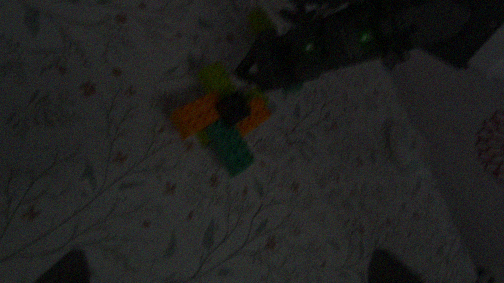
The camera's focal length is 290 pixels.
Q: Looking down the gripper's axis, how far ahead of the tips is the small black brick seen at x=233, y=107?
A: 0.247 meters
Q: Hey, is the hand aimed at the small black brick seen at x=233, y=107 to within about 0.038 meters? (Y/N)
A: N
